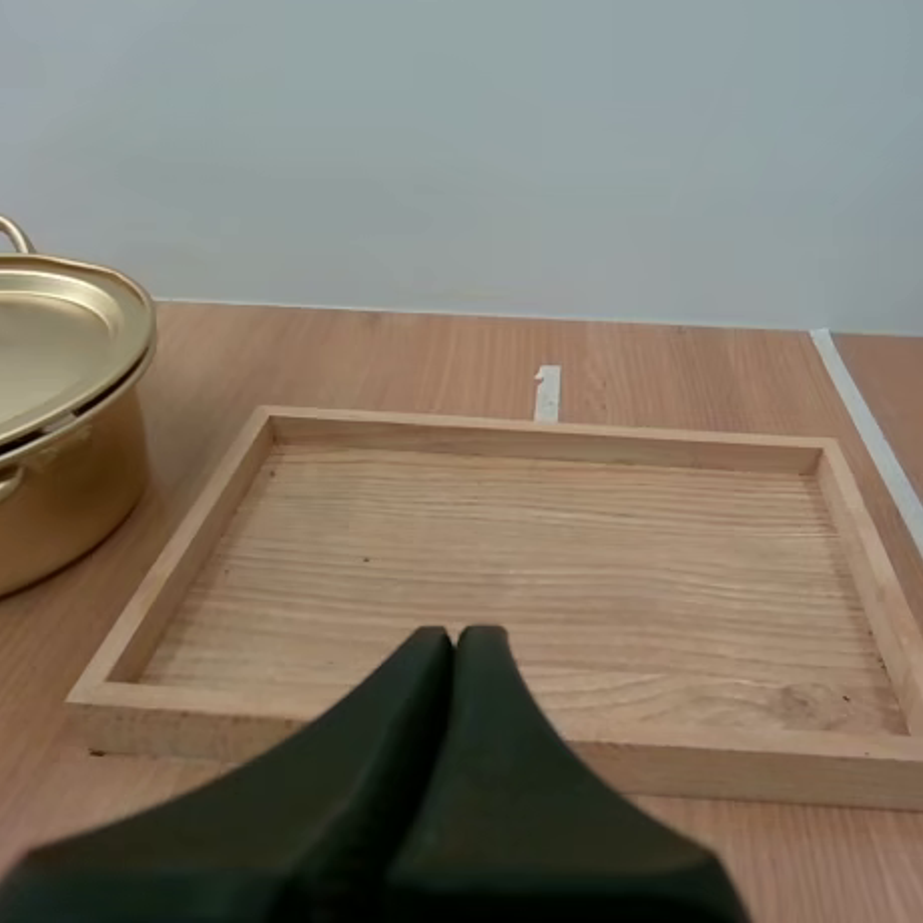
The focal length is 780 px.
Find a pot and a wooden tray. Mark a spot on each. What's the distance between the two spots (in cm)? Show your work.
Pot: at (27, 350), depth ≈ 28.7 cm
Wooden tray: at (695, 592), depth ≈ 28.6 cm
Difference across the image ≈ 26.4 cm
Depth difference = 28.7 - 28.6 = 0.1 cm
Straight-line distance = sqrt(difference across the image^2 + depth difference^2) = sqrt(26.4^2 + 0.1^2) = 26.4 cm
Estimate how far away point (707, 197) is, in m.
0.433
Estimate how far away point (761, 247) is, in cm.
44.9
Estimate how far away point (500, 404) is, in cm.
40.2
